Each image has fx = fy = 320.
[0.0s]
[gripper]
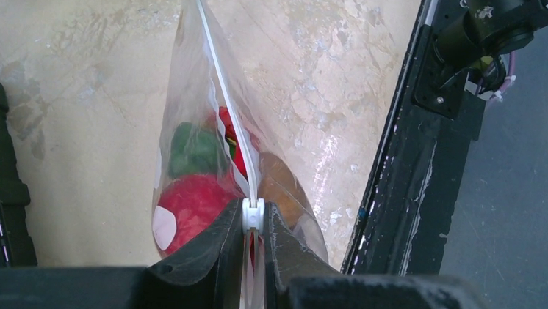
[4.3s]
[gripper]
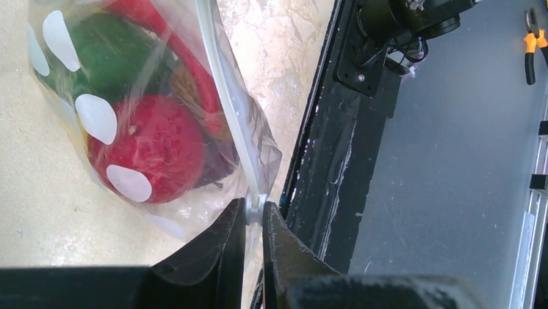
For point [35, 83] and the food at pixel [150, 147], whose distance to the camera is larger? Point [35, 83].
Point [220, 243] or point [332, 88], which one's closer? Point [220, 243].
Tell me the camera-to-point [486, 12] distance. 558mm.
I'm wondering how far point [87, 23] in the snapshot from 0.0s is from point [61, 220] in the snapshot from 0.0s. 232mm.
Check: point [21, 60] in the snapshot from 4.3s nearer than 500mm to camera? Yes.
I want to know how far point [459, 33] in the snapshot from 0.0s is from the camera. 405mm.
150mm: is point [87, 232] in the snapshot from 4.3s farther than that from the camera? Yes.
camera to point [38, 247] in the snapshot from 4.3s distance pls 276mm.
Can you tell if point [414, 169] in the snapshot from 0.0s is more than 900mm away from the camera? No.
